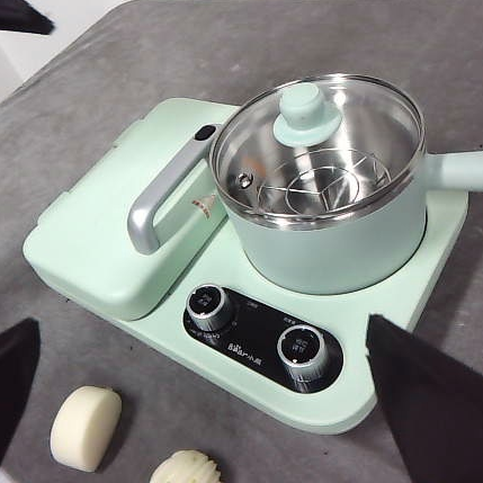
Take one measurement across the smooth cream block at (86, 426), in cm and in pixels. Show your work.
Actual size: about 4.8 cm
Opposite edges: (56, 414), (111, 436)
Apparent size = sqrt((111 - 56)^2 + (436 - 414)^2) = 59 px
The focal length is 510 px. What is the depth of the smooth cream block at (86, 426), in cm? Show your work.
Depth = focal length * actual size / apparent size = 510 * 4.8 / 59 = 41.5 cm
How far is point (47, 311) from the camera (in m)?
0.55
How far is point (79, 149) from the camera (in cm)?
74.8
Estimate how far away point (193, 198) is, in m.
0.45
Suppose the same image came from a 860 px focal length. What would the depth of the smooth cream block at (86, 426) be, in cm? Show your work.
Depth = focal length * actual size / apparent size = 860 * 4.8 / 59 = 70.0 cm
